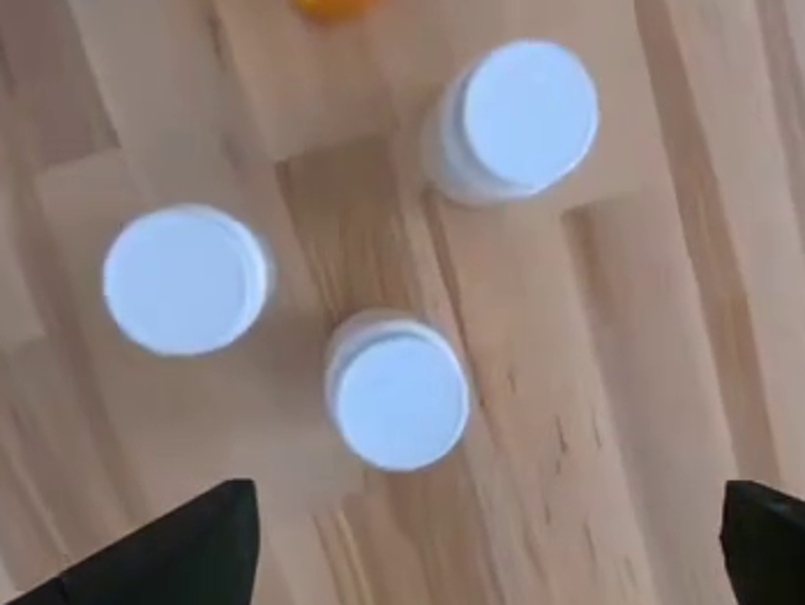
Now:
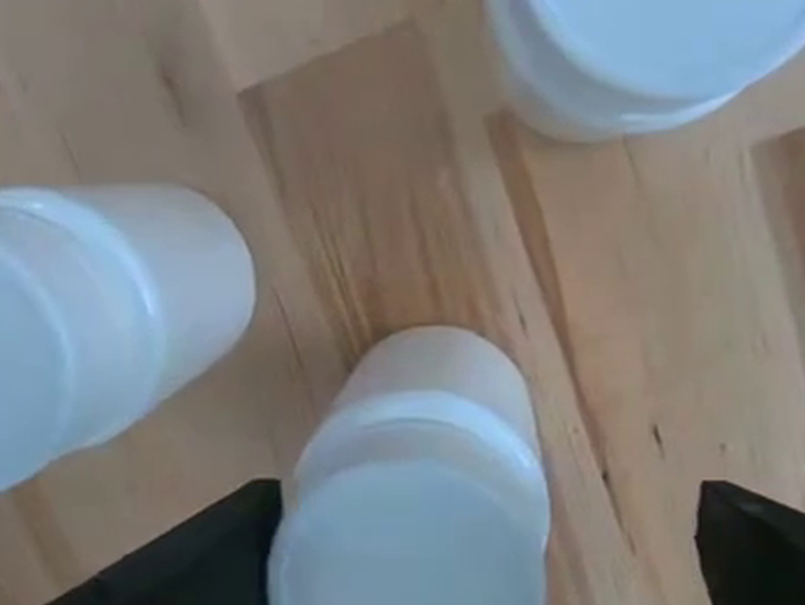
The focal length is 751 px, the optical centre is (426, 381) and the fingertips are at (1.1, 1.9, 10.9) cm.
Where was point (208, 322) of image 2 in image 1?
[269, 290]
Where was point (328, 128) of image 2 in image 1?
[326, 188]
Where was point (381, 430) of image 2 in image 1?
[383, 335]
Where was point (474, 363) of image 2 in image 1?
[416, 321]
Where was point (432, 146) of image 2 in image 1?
[387, 204]
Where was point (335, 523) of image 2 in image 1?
[374, 370]
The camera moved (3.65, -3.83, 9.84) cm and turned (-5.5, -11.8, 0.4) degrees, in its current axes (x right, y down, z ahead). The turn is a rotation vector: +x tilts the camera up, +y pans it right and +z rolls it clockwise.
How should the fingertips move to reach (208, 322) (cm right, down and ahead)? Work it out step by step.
In image 1: (269, 290)
Lens distortion: small
With the camera's turn undone = (269, 290) rotated by (5.5, 11.8, -0.4) degrees = (424, 219)
Parallax in x = 424 − 208 = 216 px
Pixels from centre = 424 − 426 = -2 px
Depth = (focal length × move right − pixels from centre × move ahead) / parallax = (751 × 3.65 − (-2) × 9.84) / 216 = (2741.15 − (-19.68)) / 216 = 2760.83 / 216 = 12.8 cm
Right of the camera = (x − centre x) × depth / focal length = (208 − 426) × 12.8 / 751 = -3.7 cm
Down from the camera = (y − centre y) × depth / focal length = (322 − 381) × 12.8 / 751 = -1.0 cm
Offset = (right, down, depth) − fingertips = (-3.7, -1.0, 12.8) − (1.1, 1.9, 10.9) = (-4.8, -2.9, 1.9) cm
Would the fingertips close on that exact spot? no
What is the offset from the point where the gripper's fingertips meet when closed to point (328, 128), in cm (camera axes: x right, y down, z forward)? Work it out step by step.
In image 1: (326, 188)
Lens distortion: small
With the camera's turn undone = (326, 188) rotated by (5.5, 11.8, -0.4) degrees = (479, 110)
Parallax in x = 479 − 328 = 151 px
Pixels from centre = 479 − 426 = 53 px
Depth = (focal length × move right − pixels from centre × move ahead) / parallax = (751 × 3.65 − 53 × 9.84) / 151 = (2741.15 − 521.52) / 151 = 2219.63 / 151 = 14.7 cm
Right of the camera = (x − centre x) × depth / focal length = (328 − 426) × 14.7 / 751 = -1.9 cm
Down from the camera = (y − centre y) × depth / focal length = (128 − 381) × 14.7 / 751 = -5.0 cm
Offset = (right, down, depth) − fingertips = (-1.9, -5.0, 14.7) − (1.1, 1.9, 10.9) = (-3.0, -6.9, 3.8) cm
Would the fingertips close on that exact spot? no
